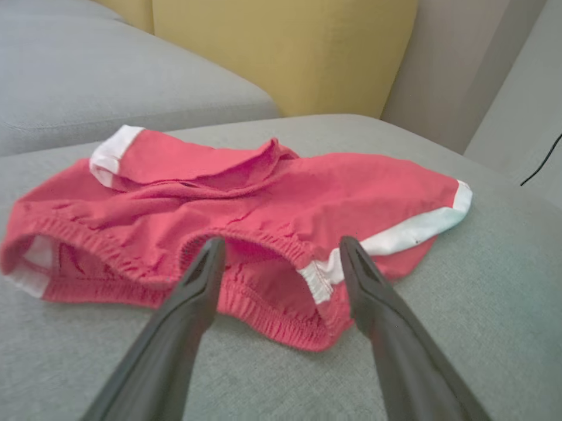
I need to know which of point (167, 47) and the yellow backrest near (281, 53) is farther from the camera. point (167, 47)
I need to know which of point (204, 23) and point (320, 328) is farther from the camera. point (204, 23)
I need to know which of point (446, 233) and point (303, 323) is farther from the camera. point (446, 233)
